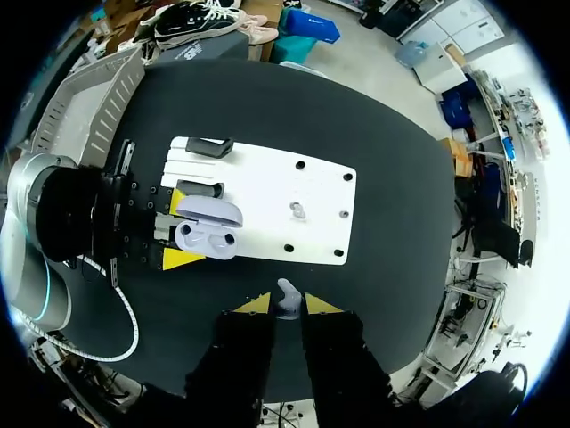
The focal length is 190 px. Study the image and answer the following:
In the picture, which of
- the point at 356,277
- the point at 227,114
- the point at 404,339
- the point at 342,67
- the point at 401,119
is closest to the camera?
the point at 227,114

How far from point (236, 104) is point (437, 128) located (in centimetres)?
233.3

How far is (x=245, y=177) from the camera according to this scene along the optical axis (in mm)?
252

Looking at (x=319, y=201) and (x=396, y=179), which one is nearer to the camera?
(x=319, y=201)

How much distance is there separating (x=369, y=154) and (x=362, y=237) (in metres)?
0.15

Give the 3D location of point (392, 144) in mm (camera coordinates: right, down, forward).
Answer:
(216, -165, 324)

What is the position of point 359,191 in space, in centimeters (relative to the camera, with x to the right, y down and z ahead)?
(12.1, -5.6, 30.3)

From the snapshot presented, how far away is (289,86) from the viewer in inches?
10.69

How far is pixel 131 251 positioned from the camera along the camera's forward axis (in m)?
0.12

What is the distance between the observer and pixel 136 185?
4.49 inches

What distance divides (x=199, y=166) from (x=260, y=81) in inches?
7.38

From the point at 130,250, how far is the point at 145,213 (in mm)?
35

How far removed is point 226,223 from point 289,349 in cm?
28.2

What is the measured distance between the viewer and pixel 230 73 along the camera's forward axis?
0.25 meters

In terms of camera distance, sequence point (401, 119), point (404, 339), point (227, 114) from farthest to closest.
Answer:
1. point (404, 339)
2. point (401, 119)
3. point (227, 114)

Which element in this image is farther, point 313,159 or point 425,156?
point 425,156

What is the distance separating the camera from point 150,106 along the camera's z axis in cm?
21.5

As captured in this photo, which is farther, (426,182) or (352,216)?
(426,182)

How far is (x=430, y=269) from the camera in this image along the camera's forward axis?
364 mm

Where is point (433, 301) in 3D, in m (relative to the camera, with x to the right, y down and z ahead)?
(0.408, 0.220, 0.380)

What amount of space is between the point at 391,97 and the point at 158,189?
6.364 feet

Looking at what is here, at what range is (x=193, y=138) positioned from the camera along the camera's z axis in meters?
0.21

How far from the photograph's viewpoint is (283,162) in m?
0.26
